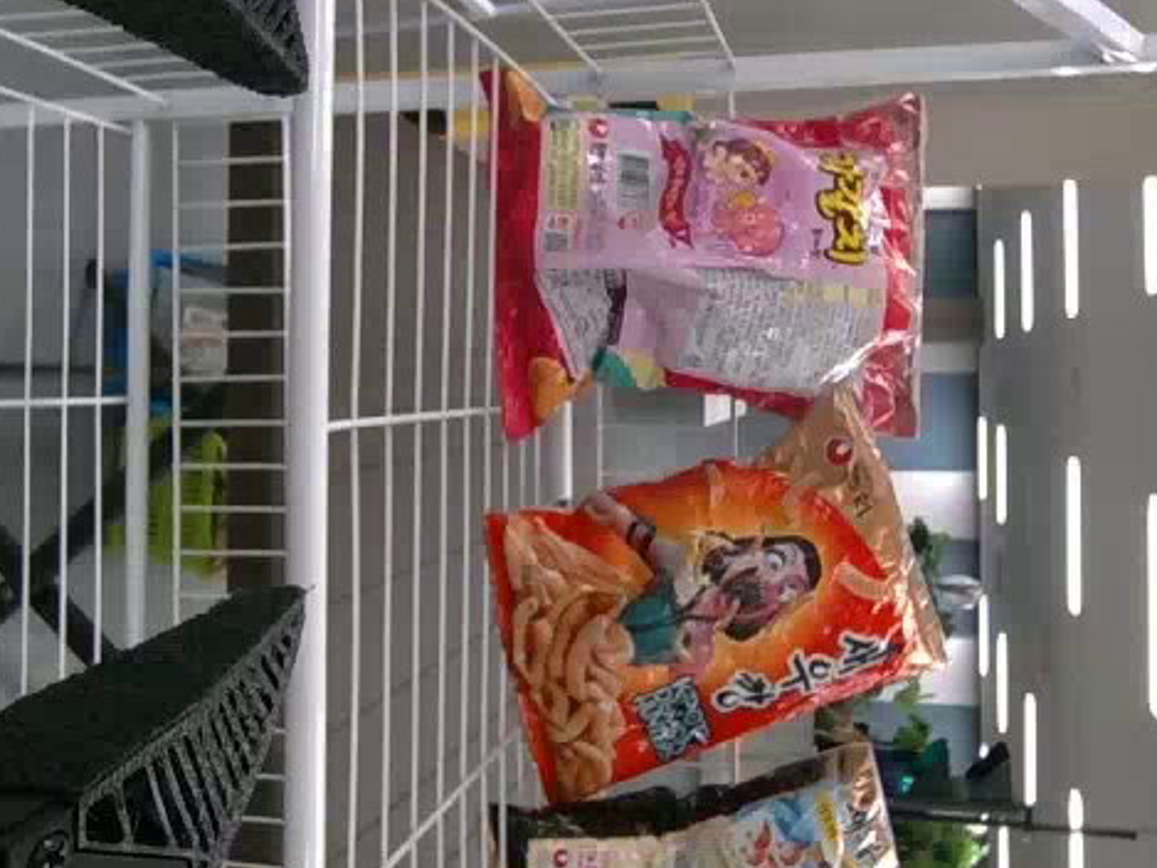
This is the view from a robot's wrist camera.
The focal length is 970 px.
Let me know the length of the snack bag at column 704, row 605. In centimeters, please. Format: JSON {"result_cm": 19.8}
